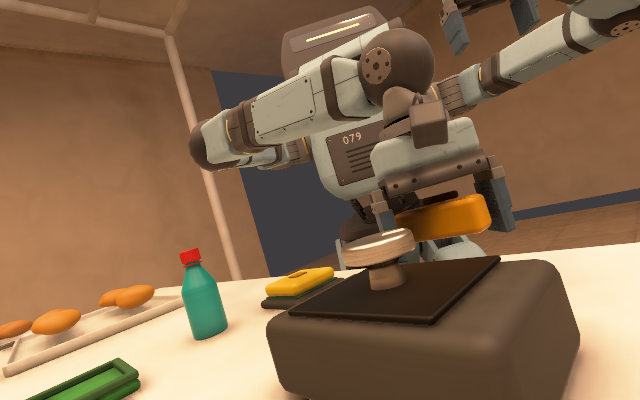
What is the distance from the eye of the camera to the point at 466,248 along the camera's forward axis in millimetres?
995

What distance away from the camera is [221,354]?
384 mm

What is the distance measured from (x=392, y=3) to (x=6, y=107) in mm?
6044

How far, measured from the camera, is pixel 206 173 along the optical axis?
381.0 cm

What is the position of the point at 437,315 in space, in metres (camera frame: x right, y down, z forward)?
(0.056, 0.055, 0.154)

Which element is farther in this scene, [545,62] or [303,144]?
[303,144]

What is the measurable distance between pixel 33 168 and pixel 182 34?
9.125 ft

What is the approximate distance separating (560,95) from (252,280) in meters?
5.673

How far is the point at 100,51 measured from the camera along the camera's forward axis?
480.7 cm

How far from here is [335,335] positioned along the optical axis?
7.49 inches

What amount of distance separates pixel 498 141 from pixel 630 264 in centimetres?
596.7

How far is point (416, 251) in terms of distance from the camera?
1.115m

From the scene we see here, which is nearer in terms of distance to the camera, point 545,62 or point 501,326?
point 501,326

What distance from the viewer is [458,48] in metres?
0.487

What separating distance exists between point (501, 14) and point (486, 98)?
5.548 meters

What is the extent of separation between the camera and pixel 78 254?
4191 millimetres

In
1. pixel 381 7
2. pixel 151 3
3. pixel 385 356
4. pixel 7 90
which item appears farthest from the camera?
pixel 381 7

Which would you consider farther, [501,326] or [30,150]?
[30,150]

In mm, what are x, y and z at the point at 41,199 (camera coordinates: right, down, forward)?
(-3527, -6, 4077)

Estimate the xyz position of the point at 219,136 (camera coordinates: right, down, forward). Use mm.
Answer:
(-159, -101, 511)

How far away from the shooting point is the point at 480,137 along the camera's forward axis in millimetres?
5674

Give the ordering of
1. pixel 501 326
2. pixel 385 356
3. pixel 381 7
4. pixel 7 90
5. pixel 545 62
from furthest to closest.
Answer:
pixel 381 7 → pixel 7 90 → pixel 545 62 → pixel 385 356 → pixel 501 326

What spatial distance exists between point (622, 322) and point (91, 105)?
587.3 cm
